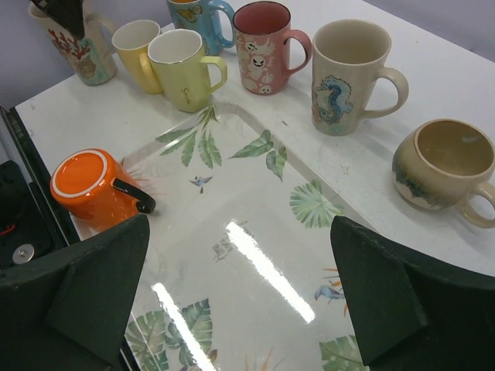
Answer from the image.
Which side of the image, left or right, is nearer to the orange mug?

left

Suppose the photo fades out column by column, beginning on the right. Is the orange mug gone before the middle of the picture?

no

